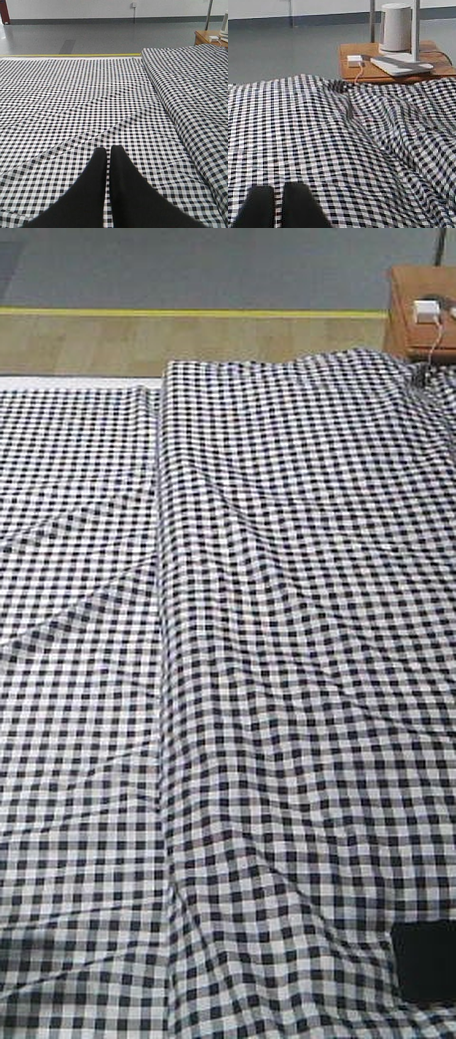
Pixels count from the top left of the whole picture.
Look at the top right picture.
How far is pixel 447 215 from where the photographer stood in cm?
86.9

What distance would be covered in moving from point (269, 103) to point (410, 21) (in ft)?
2.893

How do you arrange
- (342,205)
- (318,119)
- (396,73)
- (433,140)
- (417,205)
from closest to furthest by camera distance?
(342,205) → (417,205) → (433,140) → (318,119) → (396,73)

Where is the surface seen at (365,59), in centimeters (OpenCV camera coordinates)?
(9.1, -20.9, 189.8)

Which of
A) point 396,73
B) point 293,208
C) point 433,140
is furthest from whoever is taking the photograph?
point 396,73

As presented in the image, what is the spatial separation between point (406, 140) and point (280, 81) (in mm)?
498

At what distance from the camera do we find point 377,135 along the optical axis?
3.868ft

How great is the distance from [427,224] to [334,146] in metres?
0.255

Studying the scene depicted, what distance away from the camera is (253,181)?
2.972 feet

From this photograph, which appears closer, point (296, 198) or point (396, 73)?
point (296, 198)

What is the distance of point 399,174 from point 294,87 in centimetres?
47.0

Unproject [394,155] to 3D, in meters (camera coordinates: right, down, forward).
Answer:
(0.114, 0.091, 1.097)

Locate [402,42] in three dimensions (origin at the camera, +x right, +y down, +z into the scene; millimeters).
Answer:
(235, -280, 1958)

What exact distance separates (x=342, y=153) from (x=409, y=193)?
0.148 m

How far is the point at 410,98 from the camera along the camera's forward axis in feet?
4.665

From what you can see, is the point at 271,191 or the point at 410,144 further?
the point at 410,144

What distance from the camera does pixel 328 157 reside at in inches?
38.52

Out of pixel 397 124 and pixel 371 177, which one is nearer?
pixel 371 177

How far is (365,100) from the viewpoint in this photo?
1386 mm

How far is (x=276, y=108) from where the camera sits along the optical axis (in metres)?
1.227

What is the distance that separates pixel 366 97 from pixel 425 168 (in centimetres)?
46.2

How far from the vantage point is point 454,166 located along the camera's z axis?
0.908 metres

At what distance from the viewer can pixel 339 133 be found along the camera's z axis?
107.4 centimetres
